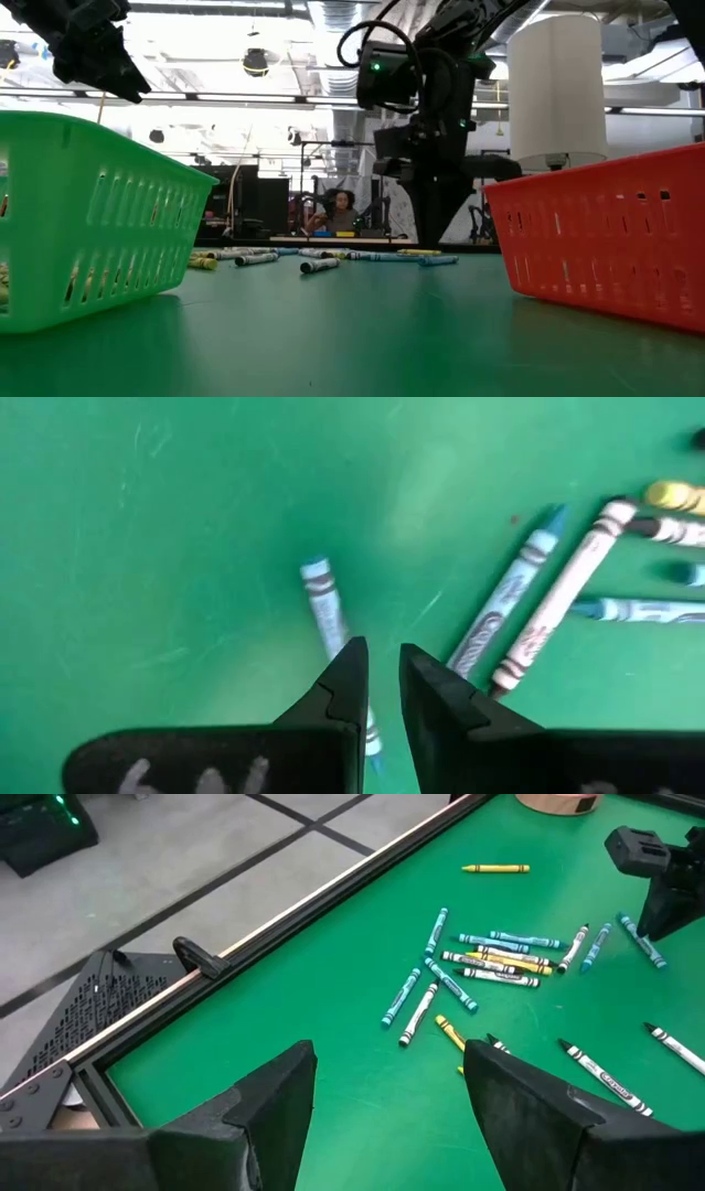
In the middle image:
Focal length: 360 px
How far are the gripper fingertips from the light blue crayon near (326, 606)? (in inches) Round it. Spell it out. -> one inch
